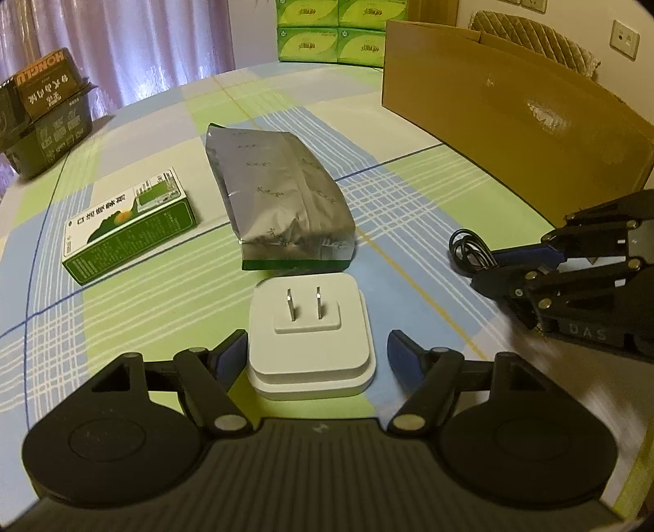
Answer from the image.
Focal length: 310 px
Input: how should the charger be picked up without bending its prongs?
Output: grip it by the sides of its body
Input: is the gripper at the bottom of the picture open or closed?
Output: open
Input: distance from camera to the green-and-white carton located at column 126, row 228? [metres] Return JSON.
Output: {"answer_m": 0.189}
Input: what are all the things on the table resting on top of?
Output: they're resting on a plaid cloth in blue, green and white.
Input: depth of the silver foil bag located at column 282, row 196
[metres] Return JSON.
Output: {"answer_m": 0.176}
